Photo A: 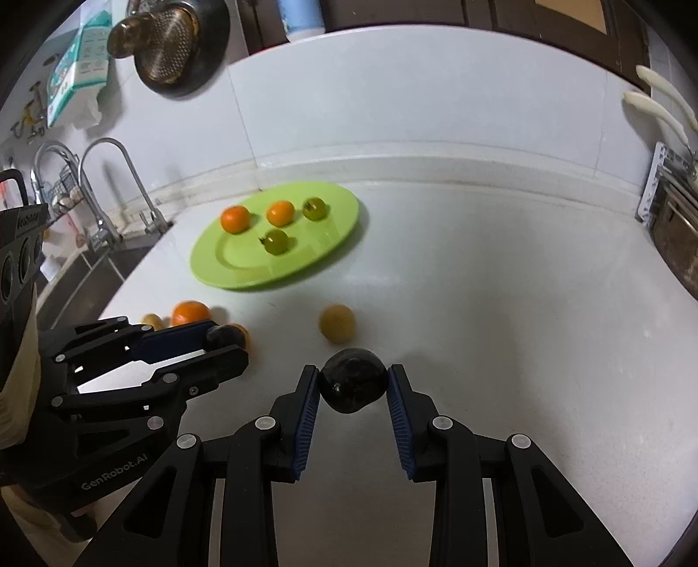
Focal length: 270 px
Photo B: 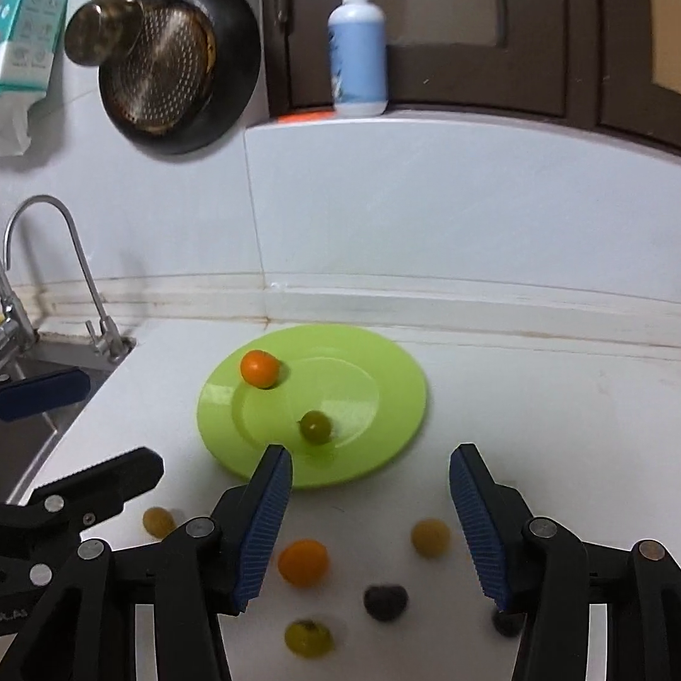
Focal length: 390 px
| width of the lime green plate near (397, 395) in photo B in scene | 22 centimeters. |
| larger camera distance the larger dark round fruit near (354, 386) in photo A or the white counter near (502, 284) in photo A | The white counter. |
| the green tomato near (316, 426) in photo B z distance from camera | 32 centimeters. |
